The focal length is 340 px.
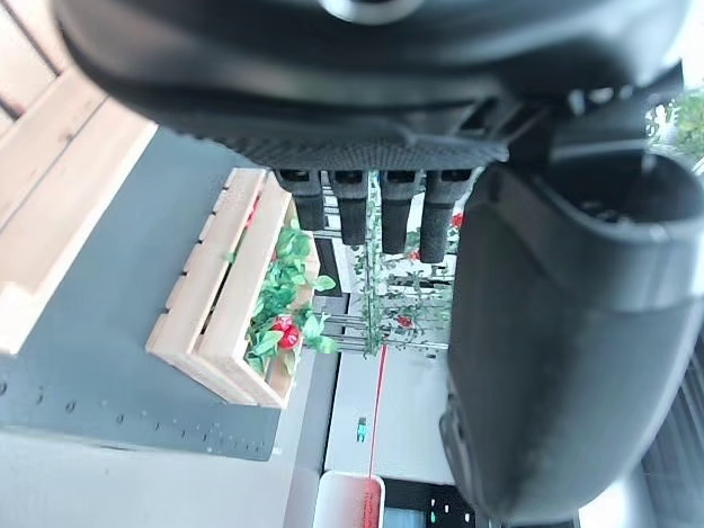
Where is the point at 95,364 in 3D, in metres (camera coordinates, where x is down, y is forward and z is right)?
(0.117, 0.413, -0.298)

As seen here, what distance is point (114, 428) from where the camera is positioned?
0.447 meters

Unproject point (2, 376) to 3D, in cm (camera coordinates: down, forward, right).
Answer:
(10.1, 31.6, -31.2)

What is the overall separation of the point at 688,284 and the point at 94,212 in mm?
319

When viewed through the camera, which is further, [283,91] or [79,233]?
[79,233]

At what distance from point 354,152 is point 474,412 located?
59 millimetres

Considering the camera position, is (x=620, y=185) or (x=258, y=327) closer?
(x=620, y=185)

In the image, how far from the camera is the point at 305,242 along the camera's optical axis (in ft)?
2.710

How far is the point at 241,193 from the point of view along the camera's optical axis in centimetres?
64.8

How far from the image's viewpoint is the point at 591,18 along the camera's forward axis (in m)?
0.040

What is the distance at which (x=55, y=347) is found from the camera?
36.5 centimetres

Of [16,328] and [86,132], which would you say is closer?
[16,328]

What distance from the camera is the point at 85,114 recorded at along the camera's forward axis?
1.007 ft

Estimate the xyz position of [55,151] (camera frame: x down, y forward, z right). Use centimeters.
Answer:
(-8.9, 28.6, -23.3)

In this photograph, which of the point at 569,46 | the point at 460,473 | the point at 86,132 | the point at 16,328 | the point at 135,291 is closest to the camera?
the point at 569,46

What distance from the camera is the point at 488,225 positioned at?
0.062 metres

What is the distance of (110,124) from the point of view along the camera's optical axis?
0.300 m

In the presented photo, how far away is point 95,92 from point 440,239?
0.345m

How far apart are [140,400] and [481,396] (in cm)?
55.1

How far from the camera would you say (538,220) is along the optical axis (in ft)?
0.172

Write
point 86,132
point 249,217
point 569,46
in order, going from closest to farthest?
point 569,46
point 86,132
point 249,217

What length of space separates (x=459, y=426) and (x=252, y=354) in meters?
0.602

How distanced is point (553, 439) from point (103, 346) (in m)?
0.496
